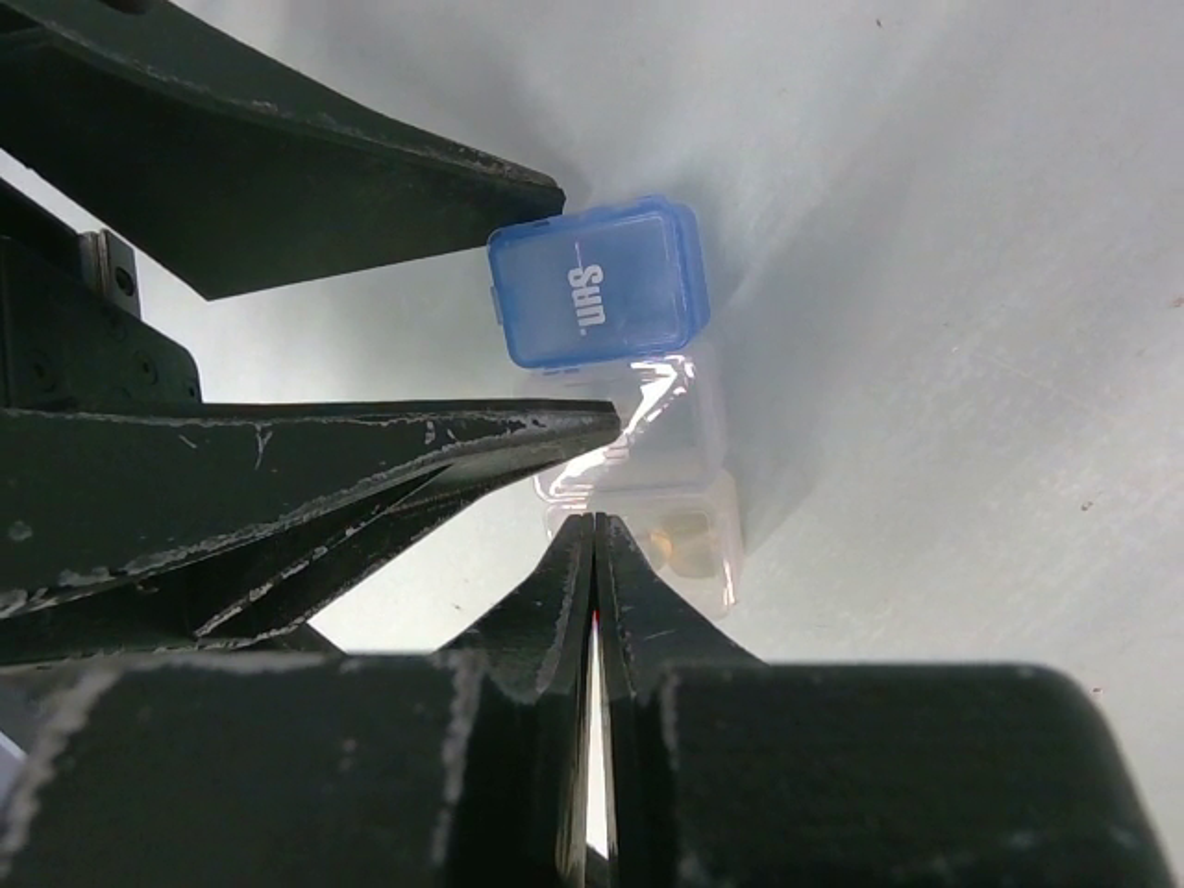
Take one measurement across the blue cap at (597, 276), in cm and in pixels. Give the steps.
True span ≈ 2.8 cm
Edges: (588, 211), (610, 359)
Apparent span = √((610 - 588)² + (359 - 211)²) = 150 px
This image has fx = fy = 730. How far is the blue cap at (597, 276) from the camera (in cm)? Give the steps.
Distance = focal length × true span / apparent span = 730 × 2.8 / 150 = 13.6 cm
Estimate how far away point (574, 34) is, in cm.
14.5
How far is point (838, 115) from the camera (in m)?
0.134
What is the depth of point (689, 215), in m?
0.138
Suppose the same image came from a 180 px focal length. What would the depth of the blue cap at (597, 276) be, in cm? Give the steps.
Distance = focal length × true span / apparent span = 180 × 2.8 / 150 = 3.4 cm
